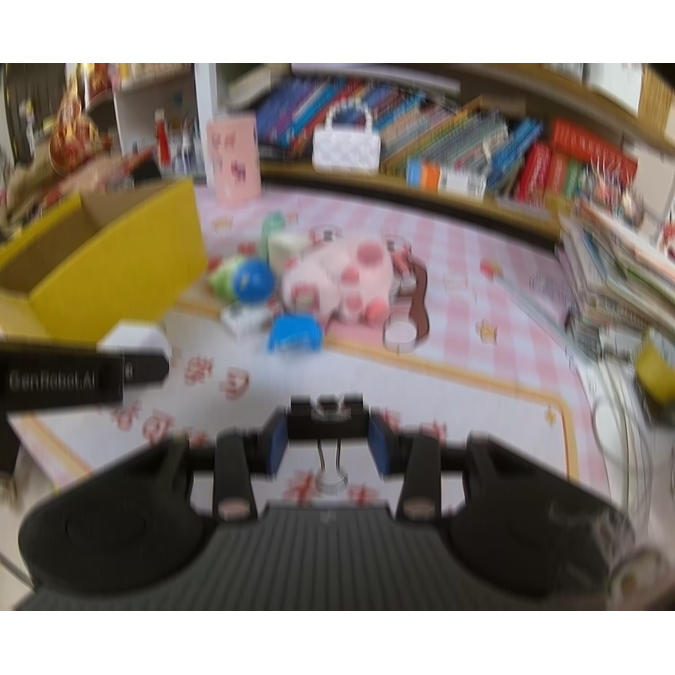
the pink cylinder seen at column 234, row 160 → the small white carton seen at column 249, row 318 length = 34.5 centimeters.
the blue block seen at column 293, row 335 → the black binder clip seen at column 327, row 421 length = 14.7 centimeters.
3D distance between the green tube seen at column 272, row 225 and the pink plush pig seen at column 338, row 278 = 10.9 centimeters.
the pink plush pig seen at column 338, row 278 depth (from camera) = 27.0 centimeters.
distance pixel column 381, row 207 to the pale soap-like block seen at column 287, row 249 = 28.4 centimeters.
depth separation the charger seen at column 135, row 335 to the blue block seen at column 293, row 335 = 10.6 centimeters.
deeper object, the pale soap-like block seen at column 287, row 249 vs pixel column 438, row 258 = Pixel column 438, row 258.
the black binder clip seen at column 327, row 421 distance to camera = 12.6 centimeters.
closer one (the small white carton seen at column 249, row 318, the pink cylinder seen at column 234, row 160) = The small white carton.
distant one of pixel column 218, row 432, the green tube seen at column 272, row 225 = The green tube seen at column 272, row 225.
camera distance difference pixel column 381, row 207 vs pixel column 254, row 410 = 27.9 centimeters.
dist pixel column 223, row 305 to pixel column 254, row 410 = 13.5 centimeters.
